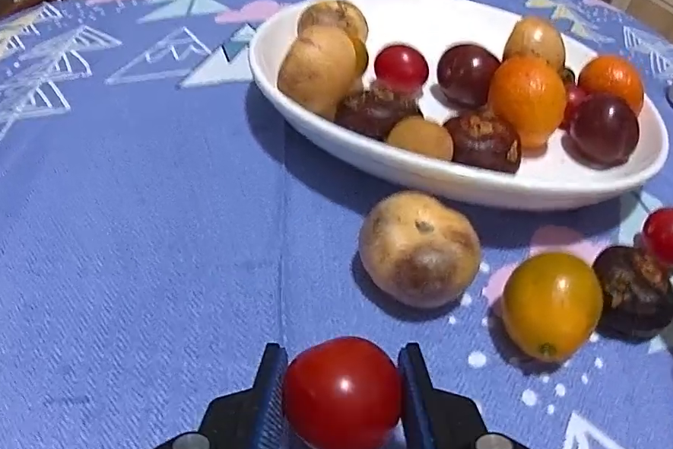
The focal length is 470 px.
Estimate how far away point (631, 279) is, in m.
0.16
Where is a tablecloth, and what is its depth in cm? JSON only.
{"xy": [82, 351], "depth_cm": 14.9}
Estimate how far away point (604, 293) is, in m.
0.16
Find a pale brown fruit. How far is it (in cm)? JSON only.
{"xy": [418, 249], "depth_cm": 15.4}
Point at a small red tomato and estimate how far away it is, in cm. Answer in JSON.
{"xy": [669, 235], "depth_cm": 18.0}
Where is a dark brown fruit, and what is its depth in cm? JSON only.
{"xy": [635, 291], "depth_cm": 15.6}
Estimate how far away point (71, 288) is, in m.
0.17
